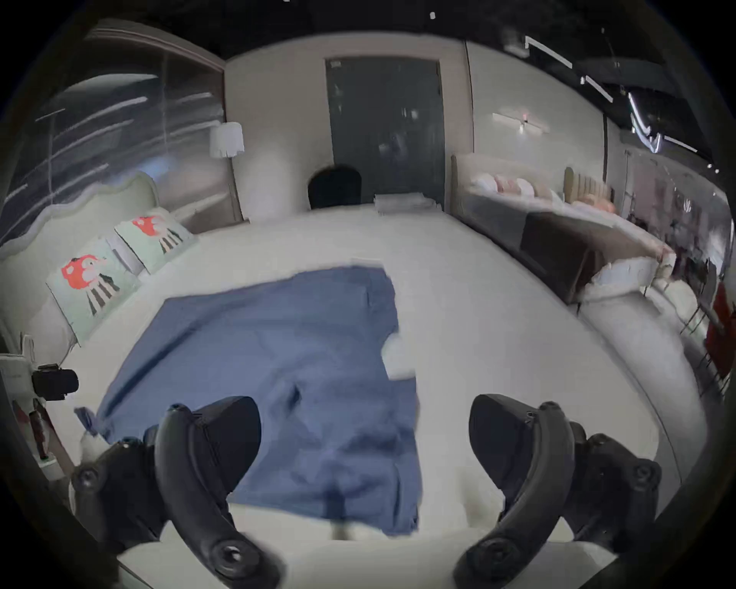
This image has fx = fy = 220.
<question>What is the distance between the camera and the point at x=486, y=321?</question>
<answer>Approx. 0.338 m</answer>
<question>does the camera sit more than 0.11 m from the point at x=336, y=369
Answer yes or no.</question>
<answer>Yes</answer>
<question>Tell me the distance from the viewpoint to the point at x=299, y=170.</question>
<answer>Approx. 2.305 m</answer>
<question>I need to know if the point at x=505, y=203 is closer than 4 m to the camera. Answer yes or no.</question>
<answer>Yes</answer>
